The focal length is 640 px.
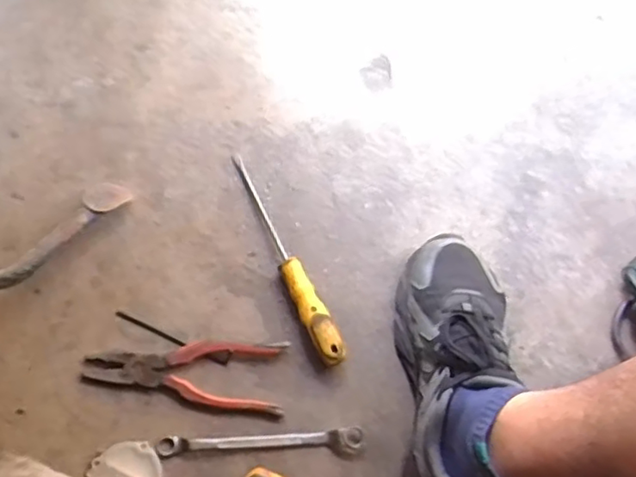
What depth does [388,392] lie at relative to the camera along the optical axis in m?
0.649

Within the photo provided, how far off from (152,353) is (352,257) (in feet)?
0.753

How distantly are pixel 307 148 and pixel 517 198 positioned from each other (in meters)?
0.249

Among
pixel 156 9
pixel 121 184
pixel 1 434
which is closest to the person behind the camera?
pixel 1 434

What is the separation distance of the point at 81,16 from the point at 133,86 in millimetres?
110

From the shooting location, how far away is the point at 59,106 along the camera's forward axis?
2.366 feet

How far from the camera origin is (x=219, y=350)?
24.57 inches

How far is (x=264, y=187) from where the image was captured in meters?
0.699

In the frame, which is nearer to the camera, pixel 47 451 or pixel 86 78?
pixel 47 451

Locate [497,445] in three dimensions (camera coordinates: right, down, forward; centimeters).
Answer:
(13.8, 15.9, 48.9)

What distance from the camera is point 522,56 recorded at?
0.801m

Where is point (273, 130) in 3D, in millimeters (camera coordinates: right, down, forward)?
(-51, -123, 727)

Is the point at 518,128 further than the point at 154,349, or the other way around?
the point at 518,128

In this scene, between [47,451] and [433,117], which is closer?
[47,451]

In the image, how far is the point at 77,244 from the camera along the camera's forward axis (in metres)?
0.669

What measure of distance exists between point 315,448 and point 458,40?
0.533 metres

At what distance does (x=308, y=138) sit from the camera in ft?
2.388

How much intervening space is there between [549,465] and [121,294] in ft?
1.427

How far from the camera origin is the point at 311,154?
28.38 inches

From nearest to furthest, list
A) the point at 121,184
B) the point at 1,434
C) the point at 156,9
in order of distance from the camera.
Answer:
the point at 1,434 < the point at 121,184 < the point at 156,9

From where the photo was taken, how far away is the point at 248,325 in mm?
660

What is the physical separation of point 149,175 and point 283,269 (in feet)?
0.602

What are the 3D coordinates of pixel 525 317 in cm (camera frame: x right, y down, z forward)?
(22.5, 8.6, 69.2)
